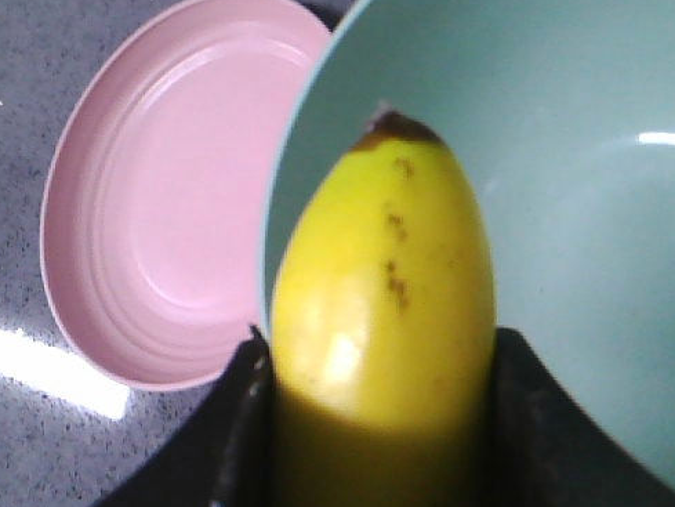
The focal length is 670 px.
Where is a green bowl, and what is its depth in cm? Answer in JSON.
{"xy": [597, 159], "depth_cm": 24.5}
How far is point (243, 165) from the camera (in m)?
0.349
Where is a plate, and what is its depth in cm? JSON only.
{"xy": [170, 188], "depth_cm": 37.2}
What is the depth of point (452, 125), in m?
0.249
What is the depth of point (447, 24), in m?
0.228
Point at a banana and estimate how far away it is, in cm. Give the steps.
Location: (383, 299)
Opposite edges: (270, 327), (494, 330)
Size in the image = sqrt((494 - 270)^2 + (330 - 327)^2) = 224 px
Physical size: about 3.3 cm
Distance = focal length * physical size / size in the image = 670 * 3.3 / 224 = 9.9 cm
